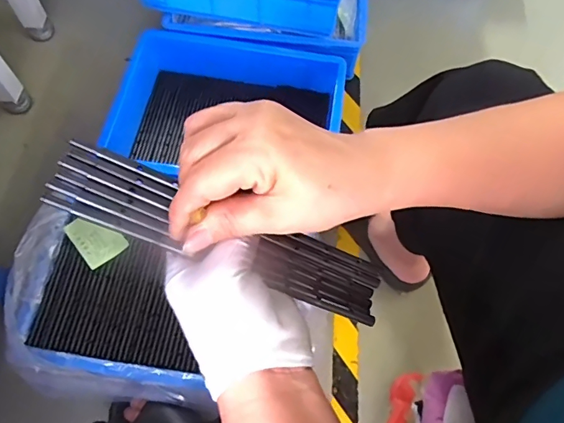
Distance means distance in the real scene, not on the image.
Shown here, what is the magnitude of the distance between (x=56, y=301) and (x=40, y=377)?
0.108 meters

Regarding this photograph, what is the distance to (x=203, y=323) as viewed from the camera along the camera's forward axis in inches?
9.90

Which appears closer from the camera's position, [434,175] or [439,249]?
[434,175]

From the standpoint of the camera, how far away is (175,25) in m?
0.919

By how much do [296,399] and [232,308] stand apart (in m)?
0.060

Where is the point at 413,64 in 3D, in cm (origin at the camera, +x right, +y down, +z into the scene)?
(37.8, -42.2, 129.9)

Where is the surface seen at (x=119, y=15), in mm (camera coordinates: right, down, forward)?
(-401, -484, 1118)

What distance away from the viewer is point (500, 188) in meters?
0.310

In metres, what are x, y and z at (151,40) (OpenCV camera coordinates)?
(-0.265, -0.346, 0.917)

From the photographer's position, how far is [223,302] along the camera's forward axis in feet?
0.813

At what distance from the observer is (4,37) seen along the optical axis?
98.6cm

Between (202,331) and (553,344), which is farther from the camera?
(553,344)

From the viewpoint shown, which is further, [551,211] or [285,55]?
[285,55]

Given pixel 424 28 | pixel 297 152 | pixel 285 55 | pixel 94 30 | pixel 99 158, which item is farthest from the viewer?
pixel 424 28

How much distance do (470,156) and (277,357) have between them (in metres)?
0.173

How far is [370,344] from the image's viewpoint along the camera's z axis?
2.483ft

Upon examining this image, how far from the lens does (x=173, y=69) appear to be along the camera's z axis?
96.1 cm

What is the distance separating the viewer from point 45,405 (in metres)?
0.772

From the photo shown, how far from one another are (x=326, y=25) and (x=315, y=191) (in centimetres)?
76.5

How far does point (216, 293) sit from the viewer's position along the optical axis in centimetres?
25.1

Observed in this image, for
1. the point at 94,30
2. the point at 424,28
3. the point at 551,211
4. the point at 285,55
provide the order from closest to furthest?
the point at 551,211 → the point at 285,55 → the point at 94,30 → the point at 424,28

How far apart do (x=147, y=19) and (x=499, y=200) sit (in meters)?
1.074

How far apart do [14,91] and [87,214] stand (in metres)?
0.780
